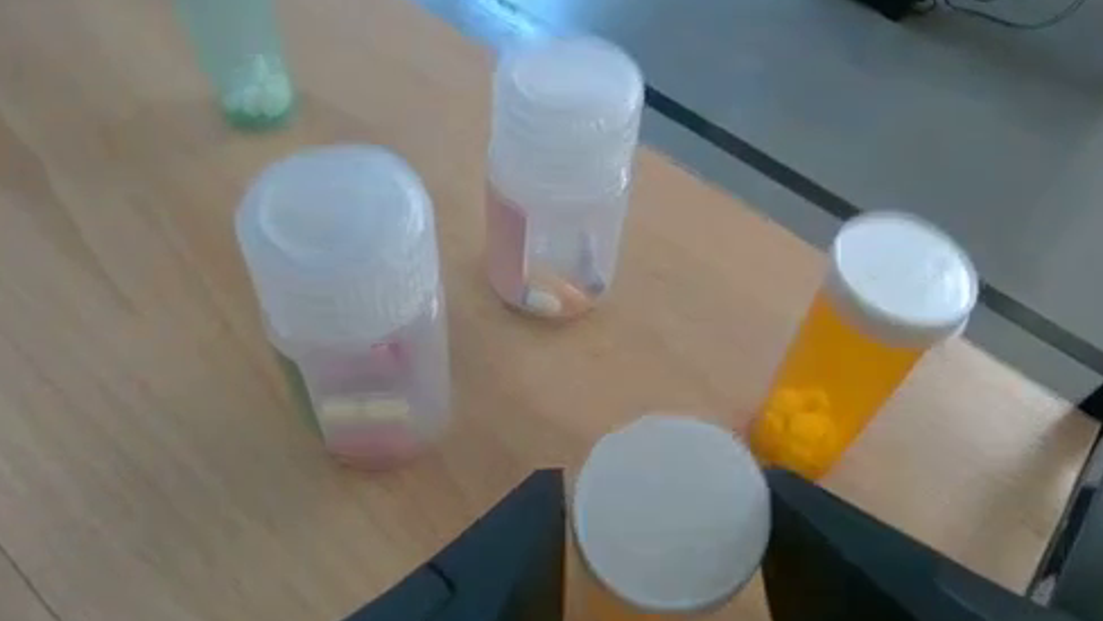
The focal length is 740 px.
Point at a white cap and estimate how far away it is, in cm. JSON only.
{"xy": [670, 491], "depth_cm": 9.5}
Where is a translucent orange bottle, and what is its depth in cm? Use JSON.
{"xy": [891, 305], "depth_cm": 12.5}
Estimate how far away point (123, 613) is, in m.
0.137
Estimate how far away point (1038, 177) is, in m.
1.912
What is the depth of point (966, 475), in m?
0.180
